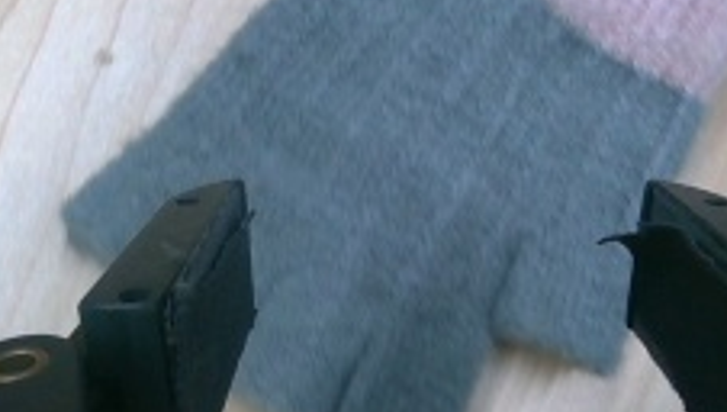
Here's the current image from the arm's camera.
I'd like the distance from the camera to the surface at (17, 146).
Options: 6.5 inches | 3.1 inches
6.5 inches
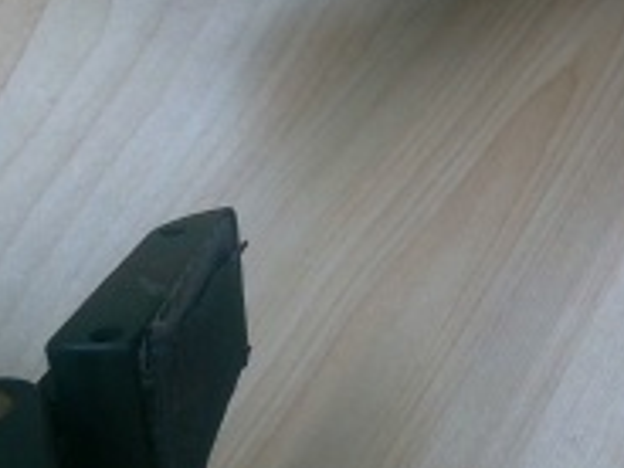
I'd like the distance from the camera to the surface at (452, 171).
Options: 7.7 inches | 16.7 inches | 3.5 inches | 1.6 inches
7.7 inches
